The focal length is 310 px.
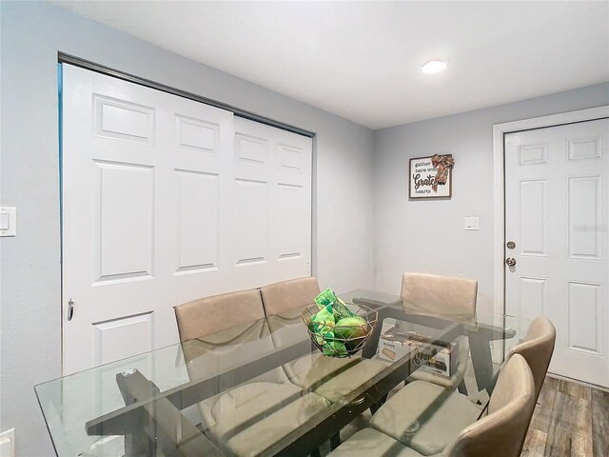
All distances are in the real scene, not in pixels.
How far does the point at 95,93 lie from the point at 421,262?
2912mm

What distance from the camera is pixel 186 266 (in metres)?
1.94

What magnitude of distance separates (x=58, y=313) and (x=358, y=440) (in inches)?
56.2

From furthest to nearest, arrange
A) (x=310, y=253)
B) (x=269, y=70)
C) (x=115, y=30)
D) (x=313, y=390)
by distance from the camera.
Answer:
(x=310, y=253), (x=269, y=70), (x=115, y=30), (x=313, y=390)

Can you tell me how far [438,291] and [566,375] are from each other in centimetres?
135

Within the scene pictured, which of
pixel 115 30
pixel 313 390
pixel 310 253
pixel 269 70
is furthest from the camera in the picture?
pixel 310 253

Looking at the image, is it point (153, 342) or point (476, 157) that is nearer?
point (153, 342)

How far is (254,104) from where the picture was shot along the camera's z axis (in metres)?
2.27

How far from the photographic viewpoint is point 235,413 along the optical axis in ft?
3.70

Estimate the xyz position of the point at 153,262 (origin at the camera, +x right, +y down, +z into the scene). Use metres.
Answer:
(-0.86, 0.19, 1.80)

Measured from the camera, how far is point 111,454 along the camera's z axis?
881mm

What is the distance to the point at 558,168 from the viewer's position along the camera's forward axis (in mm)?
2496

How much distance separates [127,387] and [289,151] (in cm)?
197

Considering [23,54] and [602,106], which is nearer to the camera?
[23,54]

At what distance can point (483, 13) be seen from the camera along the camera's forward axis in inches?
58.4

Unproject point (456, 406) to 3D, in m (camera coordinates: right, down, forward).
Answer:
(0.61, 0.72, 1.27)

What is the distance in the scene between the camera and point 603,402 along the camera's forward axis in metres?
2.15

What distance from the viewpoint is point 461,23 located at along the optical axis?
5.11ft

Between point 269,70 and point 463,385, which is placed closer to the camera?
point 463,385

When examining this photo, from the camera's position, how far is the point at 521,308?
263cm

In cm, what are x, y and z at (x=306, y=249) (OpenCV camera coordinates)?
(2, 19, 276)

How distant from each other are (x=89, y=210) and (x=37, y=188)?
0.73 feet

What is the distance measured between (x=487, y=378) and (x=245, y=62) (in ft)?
7.04
